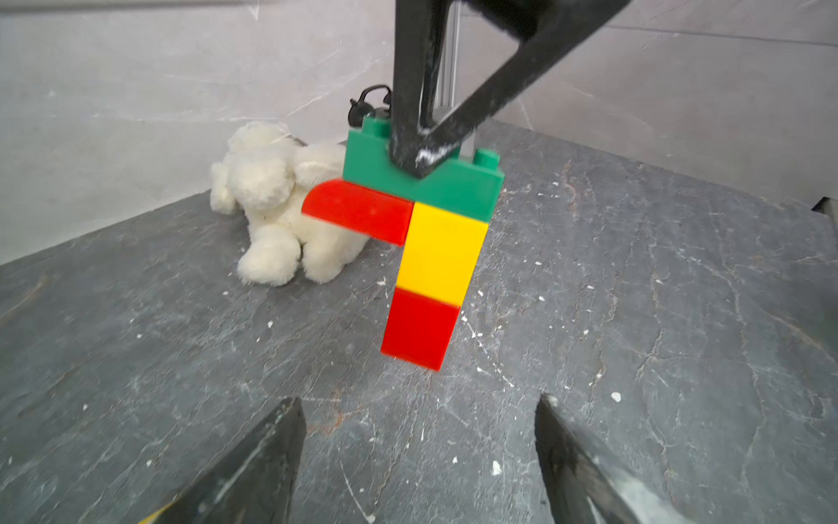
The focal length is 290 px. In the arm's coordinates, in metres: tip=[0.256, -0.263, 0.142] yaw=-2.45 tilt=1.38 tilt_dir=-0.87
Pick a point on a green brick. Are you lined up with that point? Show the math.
Green brick: at (461, 188)
Where the gripper would land, going straight down: (422, 523)
Error right in the picture ≈ 0.018 m
Error up in the picture ≈ 0.063 m
Picture right, in the arm's axes = (cos(yaw), sin(yaw)) = (cos(-2.45), sin(-2.45)) = (-0.770, -0.638)
Picture up, in the arm's axes = (-sin(yaw), cos(yaw)) = (0.638, -0.770)
Move = error right × picture right + error up × picture up = 0.018 × (-0.770, -0.638) + 0.063 × (0.638, -0.770) = (0.026, -0.060) m
Goal = tip + move = (0.256, -0.263) + (0.026, -0.060) = (0.282, -0.323) m
Length of the move = √(0.026² + (-0.060)²) = 0.065 m
Lined up (within 0.02 m)? 0.065 ≥ 0.02, so no
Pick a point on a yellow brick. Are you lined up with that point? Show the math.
Yellow brick: at (446, 237)
Where the gripper would land, going straight down: (422, 523)
Error right in the picture ≈ 0.012 m
Error up in the picture ≈ 0.057 m
Picture right, in the arm's axes = (cos(yaw), sin(yaw)) = (cos(-2.45), sin(-2.45)) = (-0.770, -0.638)
Picture up, in the arm's axes = (-sin(yaw), cos(yaw)) = (0.638, -0.770)
Move = error right × picture right + error up × picture up = 0.012 × (-0.770, -0.638) + 0.057 × (0.638, -0.770) = (0.027, -0.052) m
Goal = tip + move = (0.256, -0.263) + (0.027, -0.052) = (0.283, -0.315) m
Length of the move = √(0.027² + (-0.052)²) = 0.059 m
Lined up (within 0.02 m)? 0.059 ≥ 0.02, so no
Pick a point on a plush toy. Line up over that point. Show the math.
Plush toy: at (269, 171)
Where the gripper would land, going straight down: (422, 523)
Error right in the picture ≈ -0.126 m
Error up in the picture ≈ 0.187 m
Picture right, in the arm's axes = (cos(yaw), sin(yaw)) = (cos(-2.45), sin(-2.45)) = (-0.770, -0.638)
Picture up, in the arm's axes = (-sin(yaw), cos(yaw)) = (0.638, -0.770)
Move = error right × picture right + error up × picture up = -0.126 × (-0.770, -0.638) + 0.187 × (0.638, -0.770) = (0.216, -0.064) m
Goal = tip + move = (0.256, -0.263) + (0.216, -0.064) = (0.472, -0.327) m
Length of the move = √(0.216² + (-0.064)²) = 0.225 m
Lined up before moving (within 0.02 m)? 0.225 ≥ 0.02, so no
